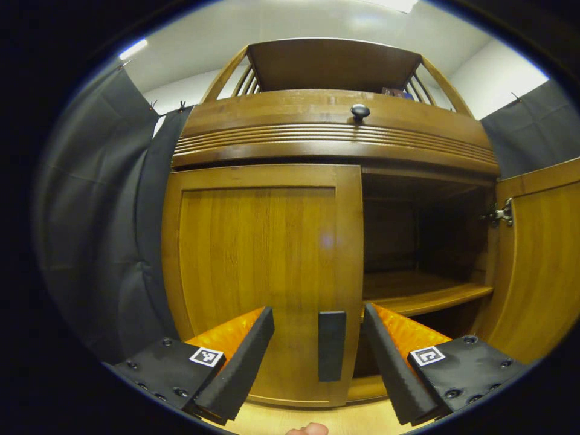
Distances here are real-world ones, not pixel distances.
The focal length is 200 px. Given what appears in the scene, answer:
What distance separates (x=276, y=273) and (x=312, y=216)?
9.1 centimetres

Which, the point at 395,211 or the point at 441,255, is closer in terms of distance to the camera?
the point at 441,255

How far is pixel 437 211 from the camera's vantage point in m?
0.41

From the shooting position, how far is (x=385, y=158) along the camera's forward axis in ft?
0.74

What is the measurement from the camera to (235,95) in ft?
1.42

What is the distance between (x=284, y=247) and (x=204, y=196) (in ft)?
0.44

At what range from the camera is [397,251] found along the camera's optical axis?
53.4cm

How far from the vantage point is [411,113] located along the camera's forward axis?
0.755 feet

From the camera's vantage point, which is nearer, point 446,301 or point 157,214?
point 446,301

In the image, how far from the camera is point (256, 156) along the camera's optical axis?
0.797ft

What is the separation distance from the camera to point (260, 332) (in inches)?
4.39

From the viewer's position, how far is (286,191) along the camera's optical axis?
23.5 cm

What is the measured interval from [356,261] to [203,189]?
0.23 meters

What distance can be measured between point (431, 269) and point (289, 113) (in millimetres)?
559

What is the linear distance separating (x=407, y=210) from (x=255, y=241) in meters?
0.51

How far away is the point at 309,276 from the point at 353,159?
0.18 m

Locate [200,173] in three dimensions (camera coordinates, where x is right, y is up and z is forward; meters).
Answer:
(-0.128, 0.071, 0.248)

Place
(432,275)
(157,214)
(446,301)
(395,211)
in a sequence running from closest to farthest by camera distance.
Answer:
(446,301) < (432,275) < (395,211) < (157,214)

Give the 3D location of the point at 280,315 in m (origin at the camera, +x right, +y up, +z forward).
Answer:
(-0.017, -0.142, 0.220)

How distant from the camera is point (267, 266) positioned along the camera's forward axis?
229 millimetres

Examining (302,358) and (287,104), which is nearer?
(302,358)

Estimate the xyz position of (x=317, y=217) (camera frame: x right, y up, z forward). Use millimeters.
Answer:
(33, 0, 228)

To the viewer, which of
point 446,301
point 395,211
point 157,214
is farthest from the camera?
point 157,214
